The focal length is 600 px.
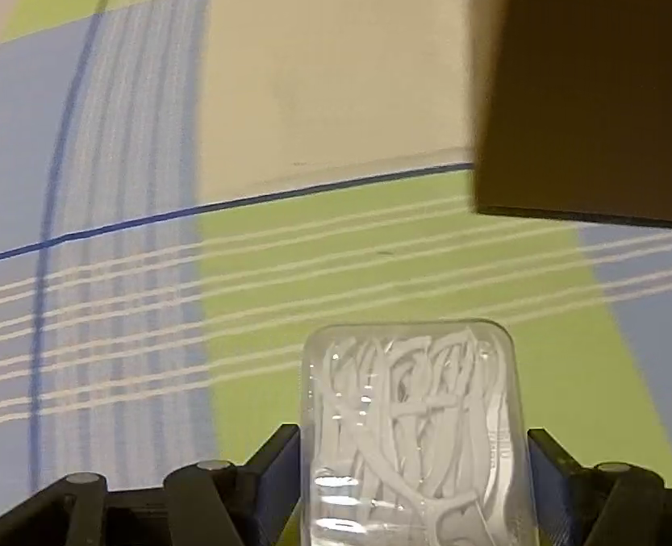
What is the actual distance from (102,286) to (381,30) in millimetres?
187

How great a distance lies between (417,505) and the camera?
12.7cm

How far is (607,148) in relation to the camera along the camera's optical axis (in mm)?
189

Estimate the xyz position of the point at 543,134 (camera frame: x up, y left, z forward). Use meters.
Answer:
(0.047, -0.068, 0.190)

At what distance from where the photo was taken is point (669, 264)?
8.40 inches

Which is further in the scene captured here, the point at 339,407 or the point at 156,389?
the point at 156,389

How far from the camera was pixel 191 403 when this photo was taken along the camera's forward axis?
7.89 inches

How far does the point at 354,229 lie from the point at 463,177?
5.1 cm

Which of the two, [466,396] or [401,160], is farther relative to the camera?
[401,160]

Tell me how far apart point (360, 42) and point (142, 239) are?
0.147 metres

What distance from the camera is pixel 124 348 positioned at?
0.700ft

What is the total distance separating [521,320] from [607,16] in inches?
4.31

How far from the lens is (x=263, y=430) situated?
19.4 centimetres

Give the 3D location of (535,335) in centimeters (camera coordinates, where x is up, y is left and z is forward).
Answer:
(-2.2, -7.0, 20.3)

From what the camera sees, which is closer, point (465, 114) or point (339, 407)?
point (339, 407)

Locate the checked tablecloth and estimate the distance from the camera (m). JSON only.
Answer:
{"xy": [144, 233], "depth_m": 0.239}

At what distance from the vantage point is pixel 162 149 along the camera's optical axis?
10.31 inches

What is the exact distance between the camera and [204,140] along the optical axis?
10.34 inches
